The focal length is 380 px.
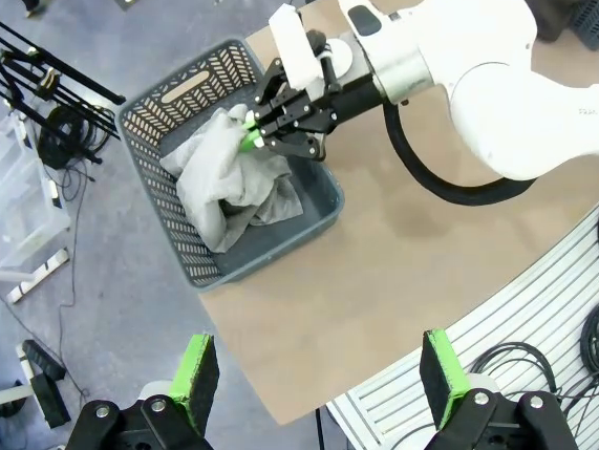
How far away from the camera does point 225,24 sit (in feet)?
5.407

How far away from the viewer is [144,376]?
1483 mm

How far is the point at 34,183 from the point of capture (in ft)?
5.212

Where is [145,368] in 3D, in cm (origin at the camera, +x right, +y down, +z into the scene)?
(-67.7, 62.8, 148.7)

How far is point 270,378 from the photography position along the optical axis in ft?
1.798

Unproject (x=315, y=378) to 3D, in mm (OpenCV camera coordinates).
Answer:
(23, 231, 540)

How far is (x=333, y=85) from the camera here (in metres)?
0.333

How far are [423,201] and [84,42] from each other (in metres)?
2.146

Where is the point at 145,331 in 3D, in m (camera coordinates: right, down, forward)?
(-0.669, 0.463, 1.508)

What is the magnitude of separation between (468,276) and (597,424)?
1.817 feet

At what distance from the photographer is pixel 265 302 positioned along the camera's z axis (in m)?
0.565

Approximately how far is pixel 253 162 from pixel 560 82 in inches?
22.50

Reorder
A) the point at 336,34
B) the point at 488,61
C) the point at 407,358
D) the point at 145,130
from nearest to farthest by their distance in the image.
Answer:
the point at 488,61
the point at 145,130
the point at 336,34
the point at 407,358

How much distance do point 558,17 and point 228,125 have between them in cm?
62.0

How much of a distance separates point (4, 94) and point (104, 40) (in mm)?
1040

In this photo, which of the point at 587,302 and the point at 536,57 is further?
the point at 587,302

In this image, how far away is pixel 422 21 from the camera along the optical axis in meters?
0.305

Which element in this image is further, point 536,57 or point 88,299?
point 88,299

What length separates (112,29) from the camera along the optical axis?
5.760 feet

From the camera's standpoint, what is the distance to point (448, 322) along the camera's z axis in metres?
0.525

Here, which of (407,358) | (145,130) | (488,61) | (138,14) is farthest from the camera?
(138,14)

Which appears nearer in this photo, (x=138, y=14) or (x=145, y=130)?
(x=145, y=130)

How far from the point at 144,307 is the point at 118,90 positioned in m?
1.069
